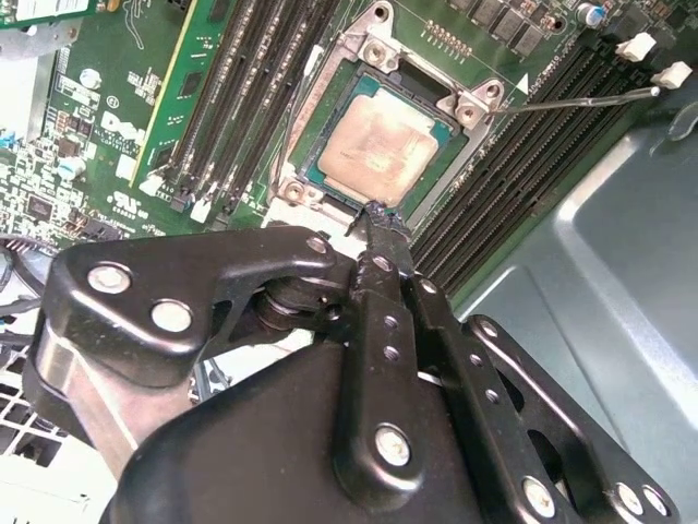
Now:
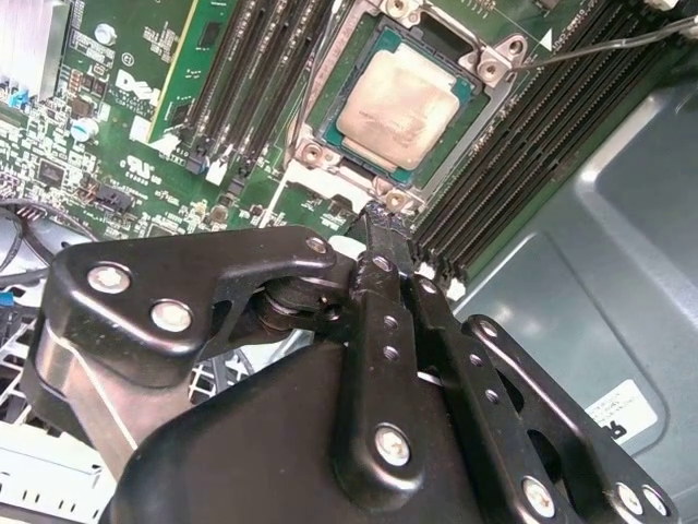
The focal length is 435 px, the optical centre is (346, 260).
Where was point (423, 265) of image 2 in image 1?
hidden
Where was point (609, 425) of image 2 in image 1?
hidden
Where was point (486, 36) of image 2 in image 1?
[464, 81]
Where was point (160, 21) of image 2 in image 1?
[144, 67]
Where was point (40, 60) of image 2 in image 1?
[27, 103]
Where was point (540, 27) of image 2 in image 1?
[516, 72]
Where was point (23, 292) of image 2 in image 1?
[14, 318]
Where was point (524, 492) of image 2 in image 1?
on the gripper
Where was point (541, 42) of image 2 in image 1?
[517, 85]
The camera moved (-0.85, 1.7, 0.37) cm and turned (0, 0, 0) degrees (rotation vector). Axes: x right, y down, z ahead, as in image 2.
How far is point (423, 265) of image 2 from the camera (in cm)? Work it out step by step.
Match in image 1: hidden, so can't triangulate
Depth by eye ~ 22.5 cm
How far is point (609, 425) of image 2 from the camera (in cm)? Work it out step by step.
Match in image 1: hidden, so can't triangulate
Depth by eye ~ 14.2 cm
